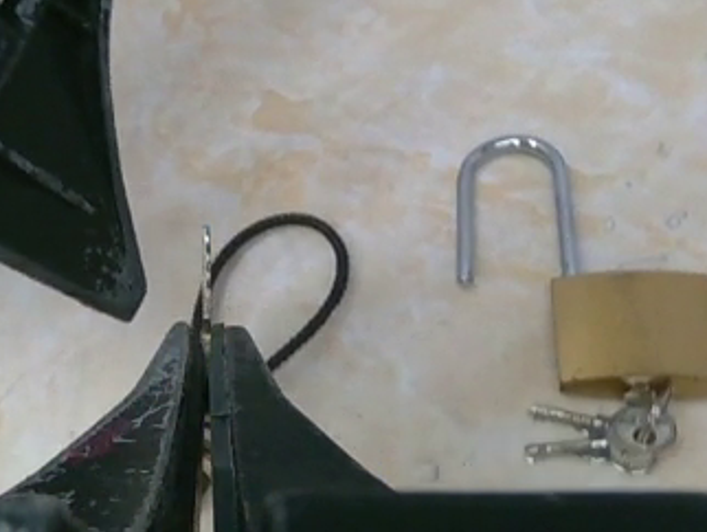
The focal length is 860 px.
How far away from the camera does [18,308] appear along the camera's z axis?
1.254 feet

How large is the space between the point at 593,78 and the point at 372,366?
0.589ft

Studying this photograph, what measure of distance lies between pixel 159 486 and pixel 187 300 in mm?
300

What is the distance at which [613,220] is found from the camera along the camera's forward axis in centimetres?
36.6

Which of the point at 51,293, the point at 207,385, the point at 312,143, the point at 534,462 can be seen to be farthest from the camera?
the point at 312,143

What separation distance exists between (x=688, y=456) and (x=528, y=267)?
0.092 metres

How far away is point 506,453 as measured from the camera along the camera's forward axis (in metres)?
0.315

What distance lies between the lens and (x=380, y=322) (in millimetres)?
353

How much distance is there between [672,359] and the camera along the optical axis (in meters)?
0.309

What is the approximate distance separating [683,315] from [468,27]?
199 millimetres

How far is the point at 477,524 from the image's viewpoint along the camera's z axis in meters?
0.035

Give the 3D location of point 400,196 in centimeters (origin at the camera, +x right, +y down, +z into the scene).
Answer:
(2.0, -3.1, 38.9)

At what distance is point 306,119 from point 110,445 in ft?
1.148

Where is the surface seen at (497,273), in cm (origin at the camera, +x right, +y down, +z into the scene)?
(5.7, 0.3, 35.9)

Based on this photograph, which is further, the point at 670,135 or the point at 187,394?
the point at 670,135

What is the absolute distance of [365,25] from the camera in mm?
463

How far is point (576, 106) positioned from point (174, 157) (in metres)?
0.193

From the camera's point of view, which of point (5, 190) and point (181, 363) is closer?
point (181, 363)

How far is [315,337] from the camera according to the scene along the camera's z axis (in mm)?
353

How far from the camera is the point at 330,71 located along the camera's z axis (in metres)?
0.446

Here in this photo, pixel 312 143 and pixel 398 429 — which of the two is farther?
pixel 312 143

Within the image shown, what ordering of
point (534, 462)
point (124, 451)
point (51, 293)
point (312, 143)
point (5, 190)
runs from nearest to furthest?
point (124, 451) → point (5, 190) → point (534, 462) → point (51, 293) → point (312, 143)

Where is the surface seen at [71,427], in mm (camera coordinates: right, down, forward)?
(-115, 66, 343)
